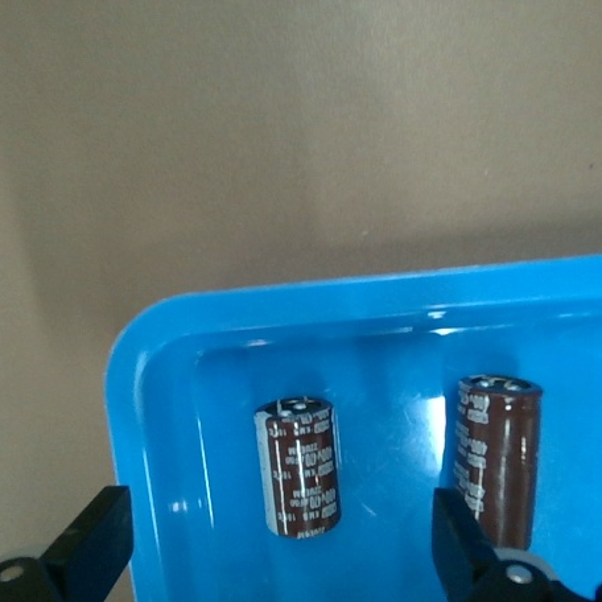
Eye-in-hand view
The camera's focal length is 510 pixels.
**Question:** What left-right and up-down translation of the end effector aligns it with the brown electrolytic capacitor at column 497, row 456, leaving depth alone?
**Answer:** Lining the jaws up with the brown electrolytic capacitor at column 497, row 456 requires a translation of 7.5 cm right and 1.4 cm up.

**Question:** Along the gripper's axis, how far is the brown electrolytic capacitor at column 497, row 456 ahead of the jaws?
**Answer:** The brown electrolytic capacitor at column 497, row 456 lies ahead of the gripper tips, along the gripper axis, by 1.7 cm.

